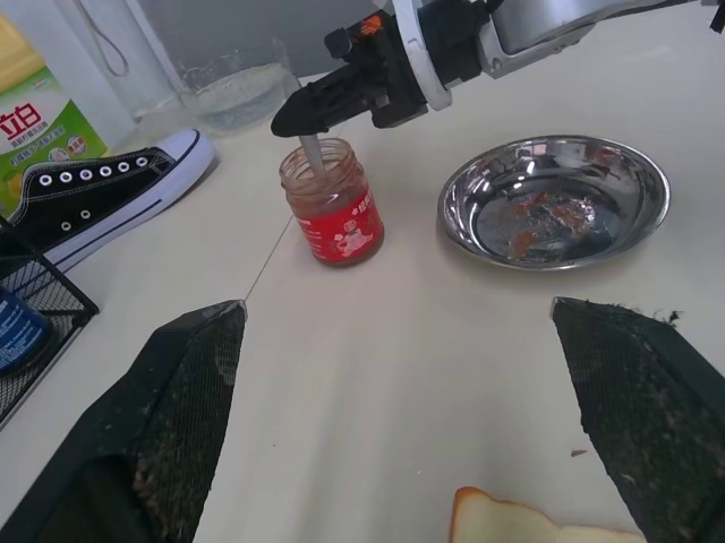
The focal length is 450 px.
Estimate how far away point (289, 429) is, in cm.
26.2
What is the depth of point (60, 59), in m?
0.570
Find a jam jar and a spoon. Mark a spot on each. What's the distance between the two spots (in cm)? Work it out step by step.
Jam jar: pixel (334, 204), depth: about 30.6 cm
Spoon: pixel (313, 152), depth: about 28.8 cm
Offset across the image: about 3.4 cm
Depth offset = 30.6 - 28.8 = 1.8 cm
Distance = sqrt(offset across the image^2 + depth offset^2) = sqrt(3.4^2 + 1.8^2) = 3.8 cm
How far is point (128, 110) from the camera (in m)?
0.626
